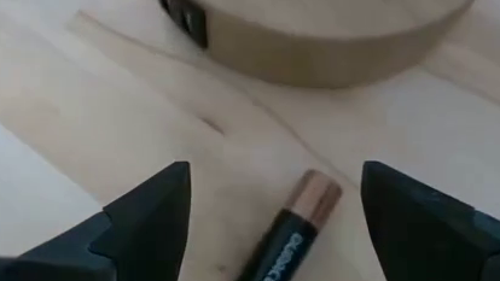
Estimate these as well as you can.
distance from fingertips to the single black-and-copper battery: 0.8 inches
